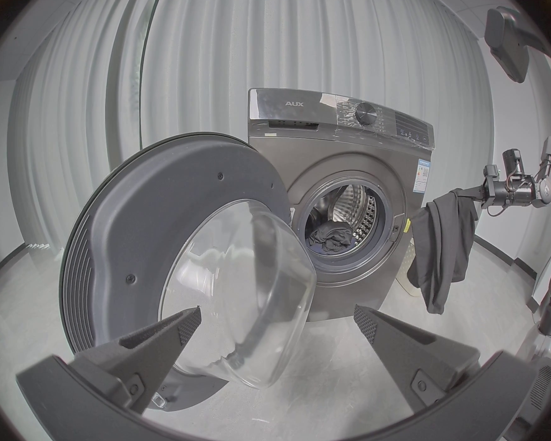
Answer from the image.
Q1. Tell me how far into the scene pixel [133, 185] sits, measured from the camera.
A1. 9.2cm

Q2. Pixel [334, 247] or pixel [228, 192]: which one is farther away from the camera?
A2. Pixel [334, 247]

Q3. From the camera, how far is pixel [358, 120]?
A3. 35.2cm

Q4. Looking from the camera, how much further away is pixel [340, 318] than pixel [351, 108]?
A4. 31.2cm

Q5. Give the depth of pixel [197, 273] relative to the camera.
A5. 15.4cm

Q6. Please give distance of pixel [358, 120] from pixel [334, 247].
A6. 47.3cm

